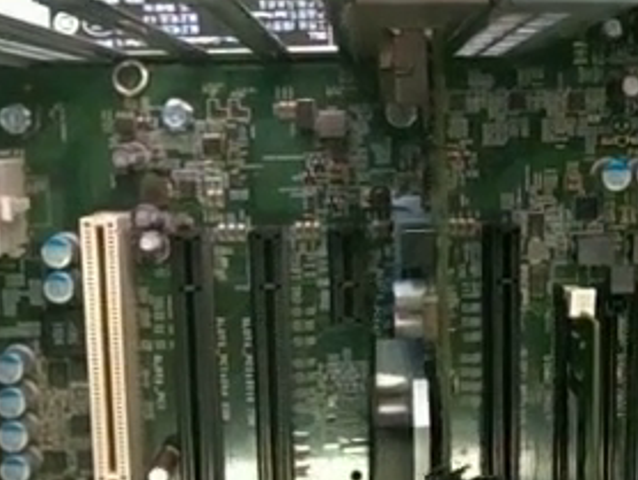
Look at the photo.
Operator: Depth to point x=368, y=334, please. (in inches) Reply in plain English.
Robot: Point x=368, y=334 sits 9.6 in from the camera.
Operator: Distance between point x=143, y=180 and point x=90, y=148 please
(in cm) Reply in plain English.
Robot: The distance of point x=143, y=180 from point x=90, y=148 is about 1.6 cm.
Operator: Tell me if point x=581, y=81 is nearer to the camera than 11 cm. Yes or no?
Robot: No
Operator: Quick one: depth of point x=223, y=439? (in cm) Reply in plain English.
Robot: From the lens, point x=223, y=439 is about 25.0 cm away.
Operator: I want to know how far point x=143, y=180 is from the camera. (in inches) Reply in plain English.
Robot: Seen from the camera, point x=143, y=180 lies at a depth of 9.6 in.
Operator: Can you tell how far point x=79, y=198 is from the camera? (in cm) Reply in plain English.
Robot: Along the camera's viewing axis, point x=79, y=198 is 24.6 cm out.
